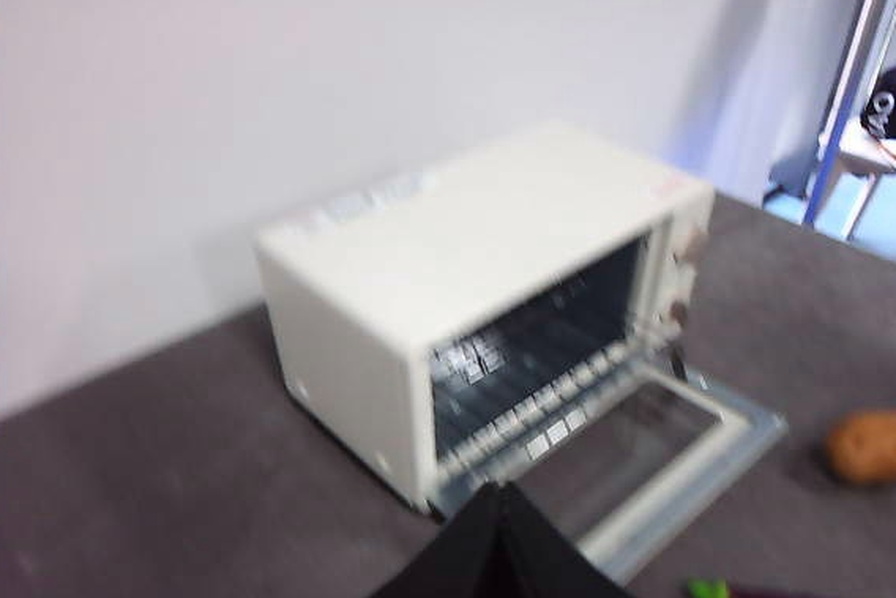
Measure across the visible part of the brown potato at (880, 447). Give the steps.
Real size ≈ 6.6 cm
Edge pixels: (880, 409), (880, 485)
Size in the image = 485 − 409 = 76 px
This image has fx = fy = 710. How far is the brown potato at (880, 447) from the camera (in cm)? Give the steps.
Distance = focal length × real size ÷ size in the image = 710 × 6.6 ÷ 76 = 61.7 cm
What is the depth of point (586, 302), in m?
0.75
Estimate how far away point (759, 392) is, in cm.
73.9
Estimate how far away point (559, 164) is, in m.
0.68
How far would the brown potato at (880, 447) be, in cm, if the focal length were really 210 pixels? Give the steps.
Distance = focal length × real size ÷ size in the image = 210 × 6.6 ÷ 76 = 18.2 cm
